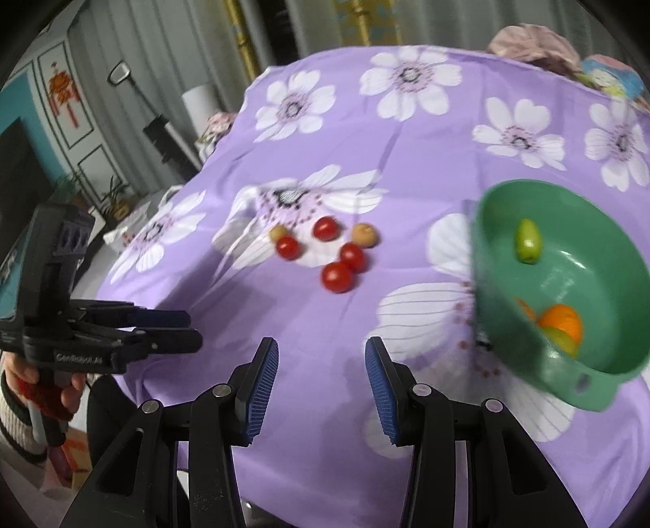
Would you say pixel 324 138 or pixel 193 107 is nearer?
pixel 324 138

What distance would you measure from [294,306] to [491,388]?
0.187 metres

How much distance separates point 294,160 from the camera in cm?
45.5

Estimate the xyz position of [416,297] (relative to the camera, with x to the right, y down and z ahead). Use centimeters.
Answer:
(7.8, 1.6, 20.2)

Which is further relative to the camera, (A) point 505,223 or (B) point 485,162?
(B) point 485,162

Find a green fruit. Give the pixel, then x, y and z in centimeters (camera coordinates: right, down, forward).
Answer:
(527, 242), at (20.4, -3.6, 18.7)

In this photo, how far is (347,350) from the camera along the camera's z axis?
0.636ft

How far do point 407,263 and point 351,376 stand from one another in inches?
4.67

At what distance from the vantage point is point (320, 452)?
0.451 ft

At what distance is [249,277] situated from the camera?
0.274 meters

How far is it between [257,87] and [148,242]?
576 millimetres

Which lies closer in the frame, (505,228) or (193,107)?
(505,228)

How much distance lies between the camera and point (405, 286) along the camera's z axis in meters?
0.217

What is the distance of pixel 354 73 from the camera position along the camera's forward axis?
0.470 m

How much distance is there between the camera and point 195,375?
0.200 m

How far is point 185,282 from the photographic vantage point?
0.249 metres

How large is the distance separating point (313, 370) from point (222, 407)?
0.408 feet

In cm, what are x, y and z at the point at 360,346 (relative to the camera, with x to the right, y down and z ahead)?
(2.9, 5.4, 19.4)
